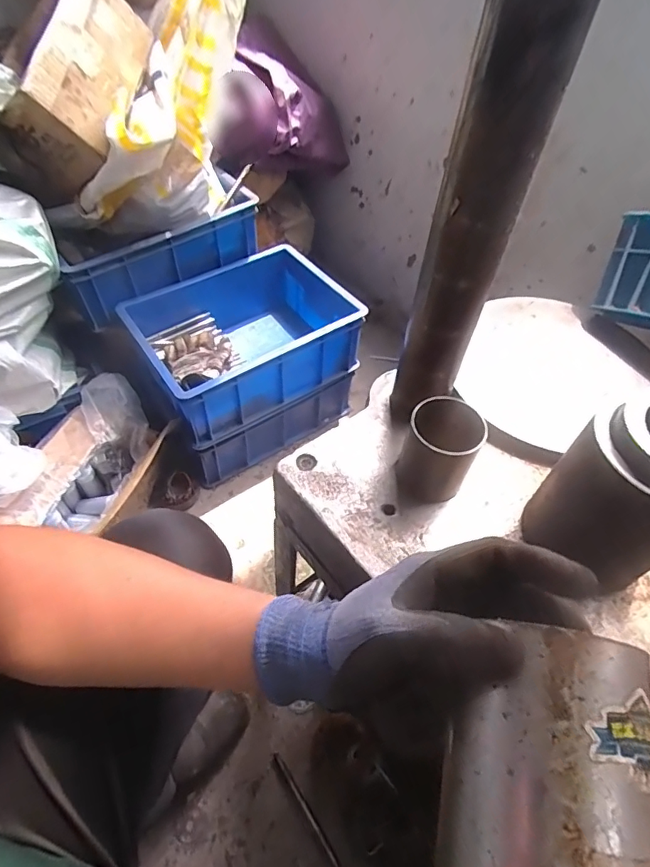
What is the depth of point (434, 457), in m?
0.46
